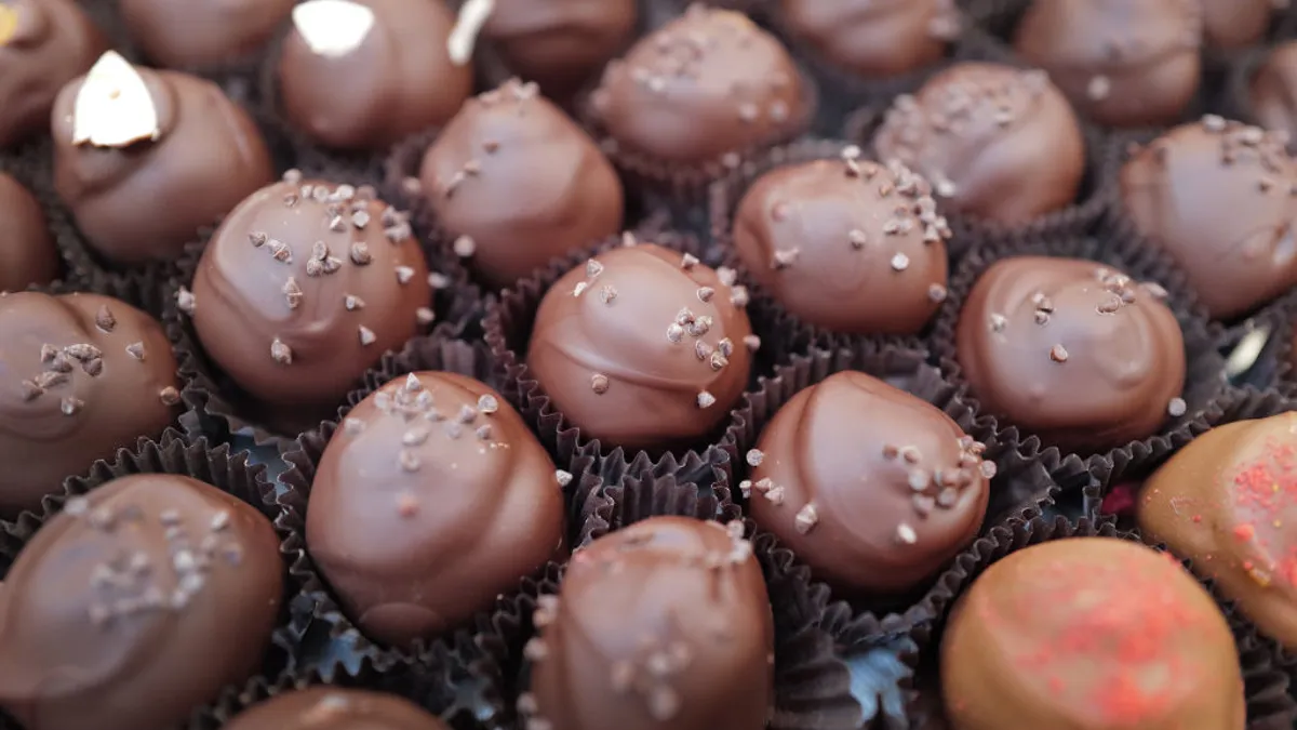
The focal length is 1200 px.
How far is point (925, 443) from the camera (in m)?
0.137
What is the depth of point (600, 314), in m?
0.145
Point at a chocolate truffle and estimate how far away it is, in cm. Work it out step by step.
Location: (430, 507)
Opposite edges: (356, 621), (500, 398)
Span in pixels = sqrt((500 - 356)^2 + (621 - 398)^2) = 265 px
Physical span: about 2.9 cm
Depth = focal length * physical span / span in pixels = 1200 * 2.9 / 265 = 13.1 cm
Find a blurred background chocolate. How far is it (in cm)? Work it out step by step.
Location: (1070, 353)
Opposite edges: (961, 310), (1185, 405)
Span in pixels = sqrt((1185 - 961)^2 + (405 - 310)^2) = 243 px
Physical span: about 3.1 cm
Depth = focal length * physical span / span in pixels = 1200 * 3.1 / 243 = 15.3 cm
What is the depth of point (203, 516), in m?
0.127
